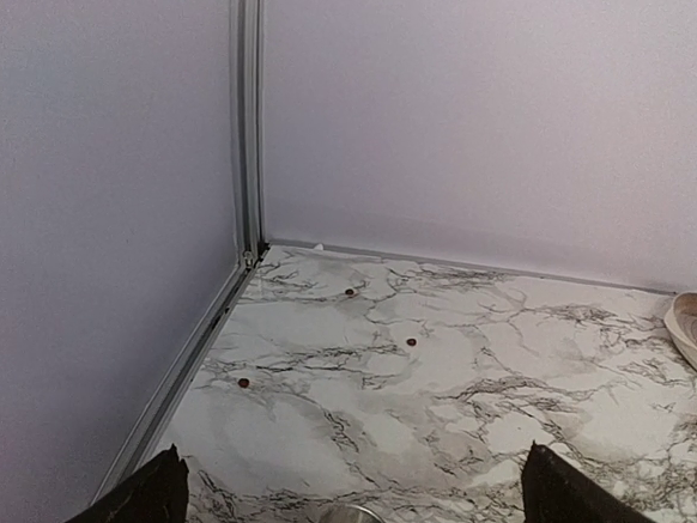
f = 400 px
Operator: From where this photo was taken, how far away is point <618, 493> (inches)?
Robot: 8.7
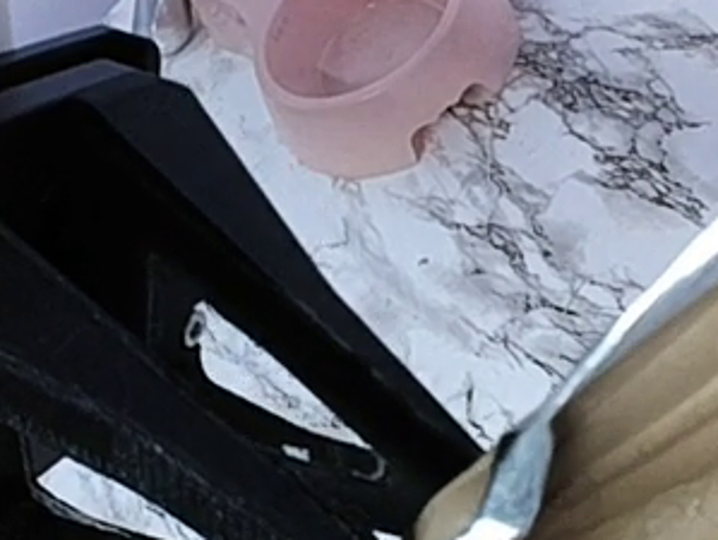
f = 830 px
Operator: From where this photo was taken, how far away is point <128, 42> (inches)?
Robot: 5.8
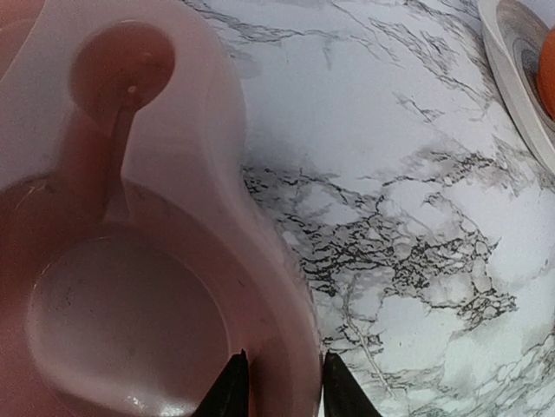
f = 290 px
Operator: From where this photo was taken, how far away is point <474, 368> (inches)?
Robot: 5.7
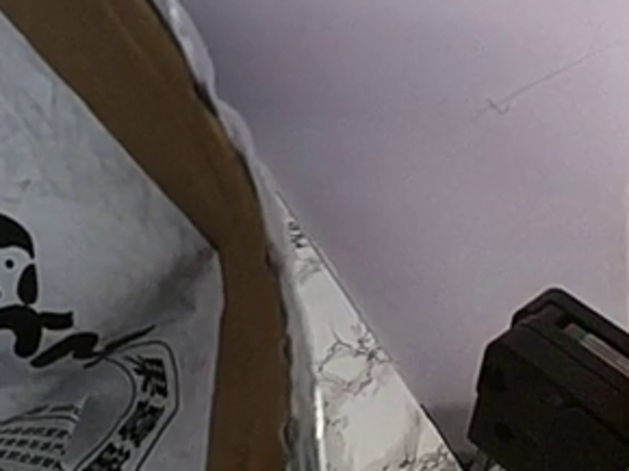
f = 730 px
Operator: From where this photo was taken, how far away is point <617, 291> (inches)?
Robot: 22.9
